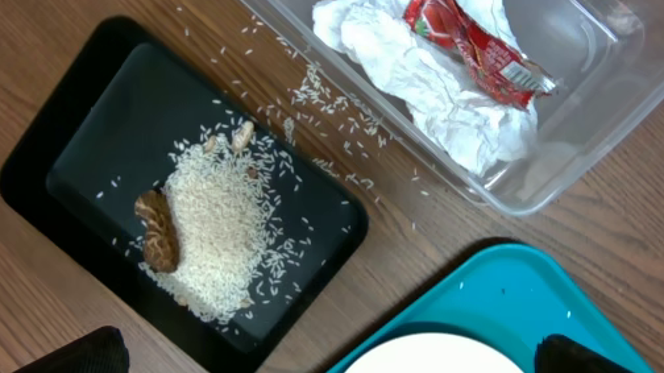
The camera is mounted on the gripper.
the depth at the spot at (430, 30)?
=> Looks like 321 mm.
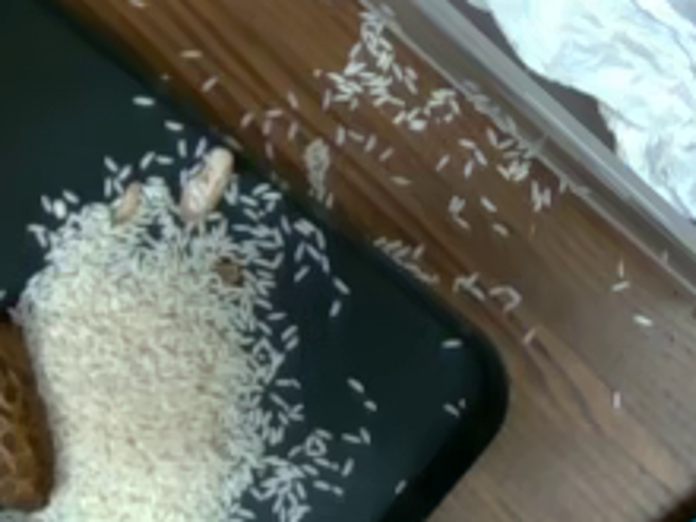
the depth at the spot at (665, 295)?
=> Looks like 351 mm.
